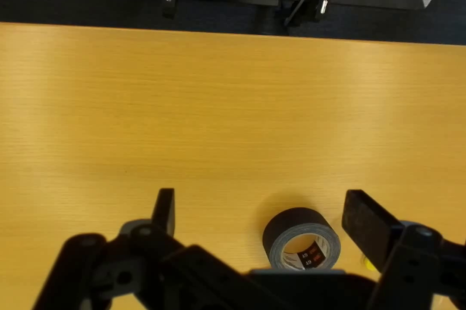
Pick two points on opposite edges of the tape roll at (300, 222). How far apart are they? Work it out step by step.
Actual size ≈ 12.2 cm
Edges: (262, 240), (337, 236)
Size in the image = √((337 - 262)² + (240 - 236)²) = 75 px
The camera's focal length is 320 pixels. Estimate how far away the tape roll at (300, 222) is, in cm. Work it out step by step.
Distance = focal length × actual size / size in the image = 320 × 12.2 / 75 = 52.1 cm
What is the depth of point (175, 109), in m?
0.471
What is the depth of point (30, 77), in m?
0.444
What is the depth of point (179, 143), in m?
0.491
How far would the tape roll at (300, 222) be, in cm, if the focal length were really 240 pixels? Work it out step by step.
Distance = focal length × actual size / size in the image = 240 × 12.2 / 75 = 39.0 cm
